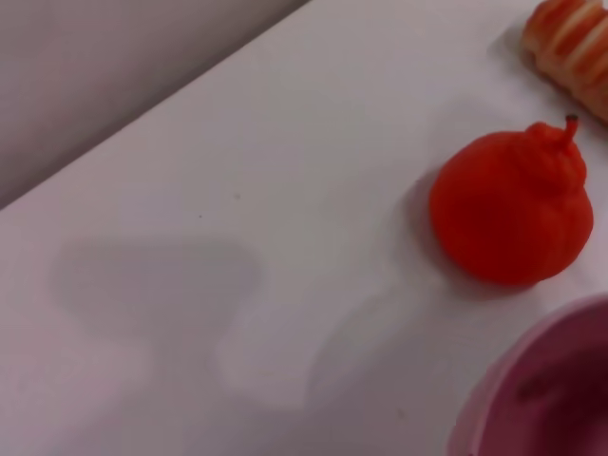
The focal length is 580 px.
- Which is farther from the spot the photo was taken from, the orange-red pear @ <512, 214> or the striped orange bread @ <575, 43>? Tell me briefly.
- Probably the striped orange bread.
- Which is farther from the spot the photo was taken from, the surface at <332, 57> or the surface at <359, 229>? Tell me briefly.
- Probably the surface at <332, 57>.
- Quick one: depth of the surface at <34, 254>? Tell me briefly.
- Its depth is about 0.301 m.
